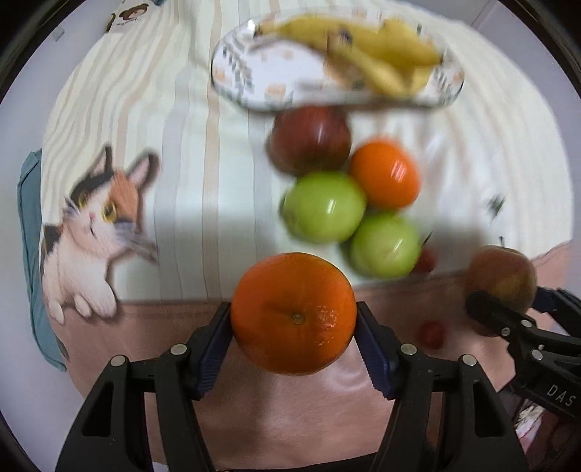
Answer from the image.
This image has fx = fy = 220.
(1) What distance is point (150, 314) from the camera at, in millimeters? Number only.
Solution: 140
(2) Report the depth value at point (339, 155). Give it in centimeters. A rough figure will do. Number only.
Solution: 15
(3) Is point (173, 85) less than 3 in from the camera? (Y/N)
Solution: N.
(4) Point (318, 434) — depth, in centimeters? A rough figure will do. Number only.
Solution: 15
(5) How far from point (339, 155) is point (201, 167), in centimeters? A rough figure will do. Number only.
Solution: 10
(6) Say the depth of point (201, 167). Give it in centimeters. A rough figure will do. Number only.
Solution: 15
